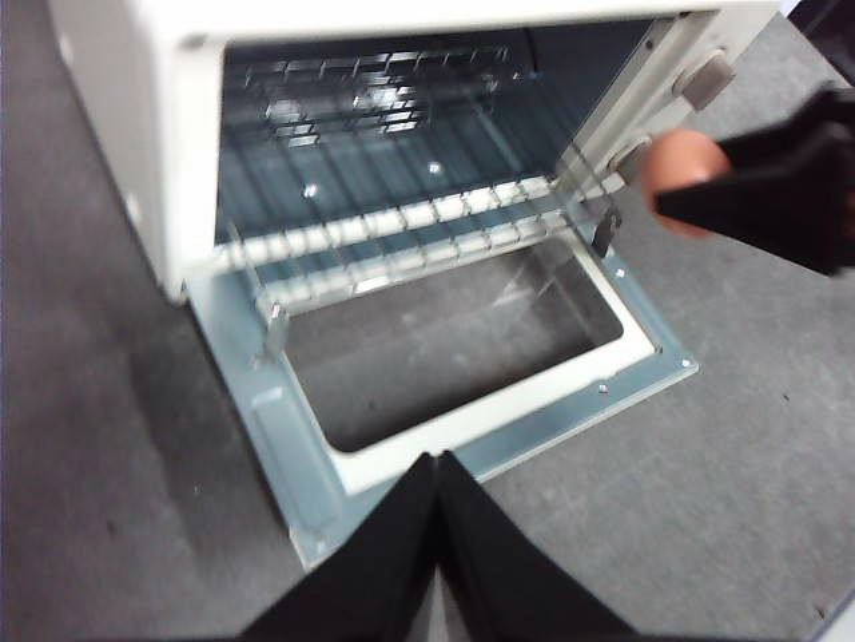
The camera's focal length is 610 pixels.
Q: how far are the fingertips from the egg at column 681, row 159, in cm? 22.3
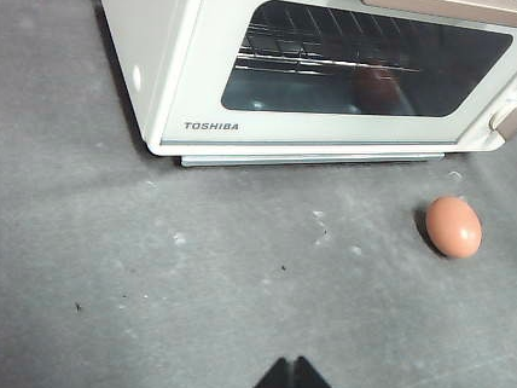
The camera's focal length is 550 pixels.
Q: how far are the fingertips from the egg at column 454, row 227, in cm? 38.1
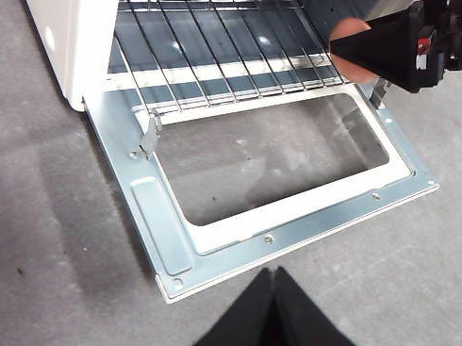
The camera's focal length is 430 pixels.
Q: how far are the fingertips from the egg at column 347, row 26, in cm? 29.5
